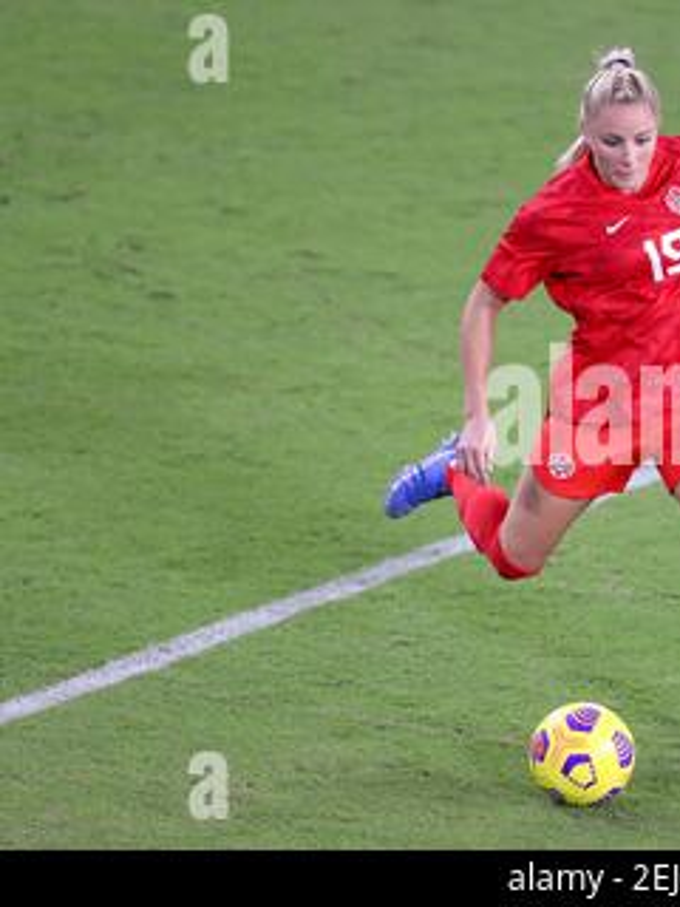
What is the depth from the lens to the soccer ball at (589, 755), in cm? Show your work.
Opposite edges: (528, 754), (636, 754)
Physical span parallel to the image plane ≈ 29.3 cm
Span in pixels = 636 - 528 = 108 px
Focal length ≈ 4970 px
Depth = focal length × physical span / span in pixels = 4970 × 29.3 / 108 = 1348.3 cm
